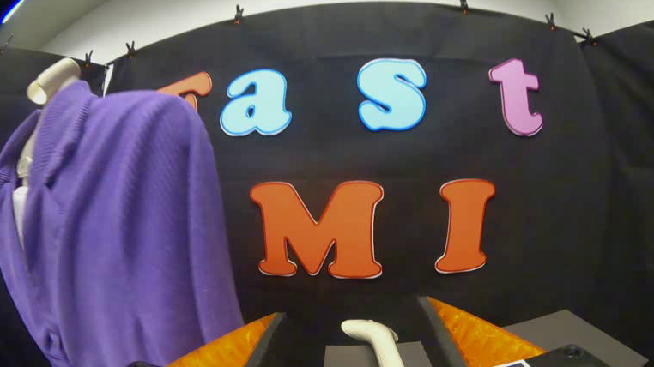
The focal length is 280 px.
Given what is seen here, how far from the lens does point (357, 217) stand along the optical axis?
714 mm

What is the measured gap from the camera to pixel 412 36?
0.67 metres

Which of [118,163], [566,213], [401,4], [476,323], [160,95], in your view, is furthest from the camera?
[401,4]

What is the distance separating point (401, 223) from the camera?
0.70 meters

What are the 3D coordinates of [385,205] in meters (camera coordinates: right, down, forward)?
(0.149, 0.063, 0.703)

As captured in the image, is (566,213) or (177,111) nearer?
(177,111)

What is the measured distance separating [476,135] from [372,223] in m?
0.39

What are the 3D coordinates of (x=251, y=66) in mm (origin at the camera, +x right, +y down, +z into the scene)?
(-225, -394, 739)

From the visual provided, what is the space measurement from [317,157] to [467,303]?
65.5cm

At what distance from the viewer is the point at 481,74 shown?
642 mm

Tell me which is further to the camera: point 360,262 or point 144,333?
point 360,262

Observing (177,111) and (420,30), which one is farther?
(420,30)

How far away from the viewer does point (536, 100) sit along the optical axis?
617 millimetres

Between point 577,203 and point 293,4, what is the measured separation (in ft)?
3.90

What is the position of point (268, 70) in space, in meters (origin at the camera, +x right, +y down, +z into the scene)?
(-0.172, -0.368, 0.730)

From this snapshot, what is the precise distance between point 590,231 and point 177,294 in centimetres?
103.6

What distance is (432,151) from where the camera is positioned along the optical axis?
26.50 inches

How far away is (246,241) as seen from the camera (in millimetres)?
768

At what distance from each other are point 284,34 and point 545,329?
106.9 centimetres

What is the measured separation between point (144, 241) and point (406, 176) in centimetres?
63.5

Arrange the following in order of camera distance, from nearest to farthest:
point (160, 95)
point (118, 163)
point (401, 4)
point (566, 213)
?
1. point (118, 163)
2. point (160, 95)
3. point (566, 213)
4. point (401, 4)

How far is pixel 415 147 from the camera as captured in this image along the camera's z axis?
2.224 ft

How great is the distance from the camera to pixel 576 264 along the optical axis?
0.60 metres
